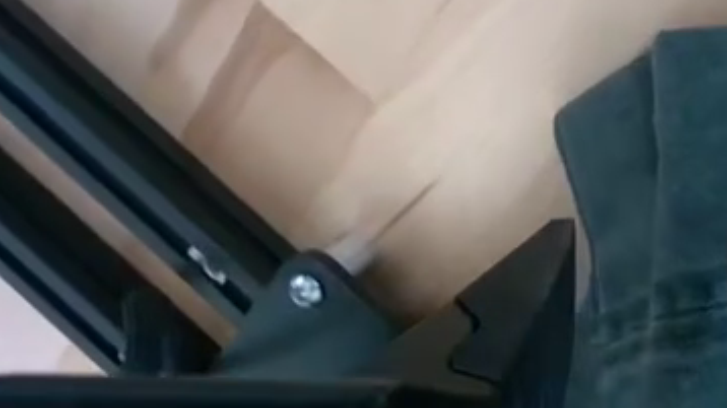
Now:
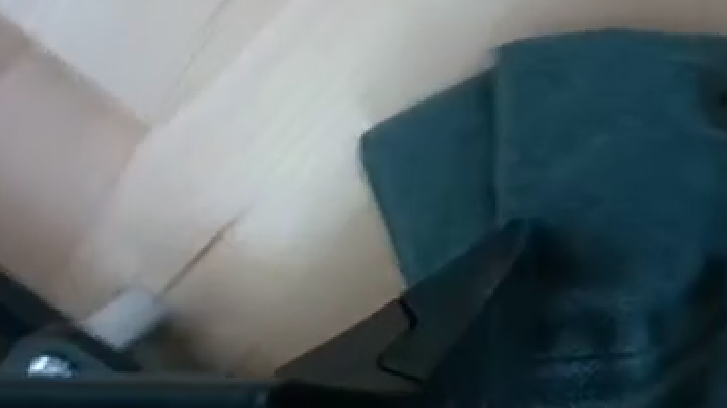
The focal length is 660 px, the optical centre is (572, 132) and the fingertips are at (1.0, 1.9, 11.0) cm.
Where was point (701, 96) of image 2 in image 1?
out of view
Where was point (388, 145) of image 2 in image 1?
[574, 117]
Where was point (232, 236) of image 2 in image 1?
[435, 191]
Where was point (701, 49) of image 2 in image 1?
out of view
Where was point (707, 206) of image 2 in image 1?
out of view
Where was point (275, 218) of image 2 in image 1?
[471, 176]
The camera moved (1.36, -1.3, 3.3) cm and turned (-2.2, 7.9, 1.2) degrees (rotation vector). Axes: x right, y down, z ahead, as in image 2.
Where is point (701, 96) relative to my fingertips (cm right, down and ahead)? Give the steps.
Same point in image 1: out of view, so can't triangulate
Estimated depth ≈ 11.3 cm
Right of the camera = (x − centre x) × depth ÷ focal length = (701 − 572) × 11.3 ÷ 660 = 2.2 cm
Down from the camera = (y − centre y) × depth ÷ focal length = (96 − 132) × 11.3 ÷ 660 = -0.6 cm
Offset = (right, down, depth) − fingertips = (2.2, -0.6, 11.3) − (1.0, 1.9, 11.0) = (1.2, -2.5, 0.3) cm
If I closed now, would that point be between the fingertips? no
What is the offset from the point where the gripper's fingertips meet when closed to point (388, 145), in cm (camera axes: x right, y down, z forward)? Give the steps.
Same point in image 1: (574, 117)
Lens distortion: small
Corrected for the turn = (574, 117) rotated by (2.2, -7.9, -1.2) degrees = (482, 92)
Parallax in x = 482 − 388 = 94 px
Pixels from centre = 482 − 572 = -90 px
Depth = (focal length × move right − pixels from centre × move ahead) ÷ parallax = (660 × 1.36 − (-90) × 3.3) ÷ 94 = (897.6 − (-297)) ÷ 94 = 1194.6 ÷ 94 = 12.7 cm
Right of the camera = (x − centre x) × depth ÷ focal length = (388 − 572) × 12.7 ÷ 660 = -3.5 cm
Down from the camera = (y − centre y) × depth ÷ focal length = (145 − 132) × 12.7 ÷ 660 = 0.3 cm
Offset = (right, down, depth) − fingertips = (-3.5, 0.3, 12.7) − (1.0, 1.9, 11.0) = (-4.5, -1.6, 1.7) cm
If I closed now, would that point be between the fingertips? no
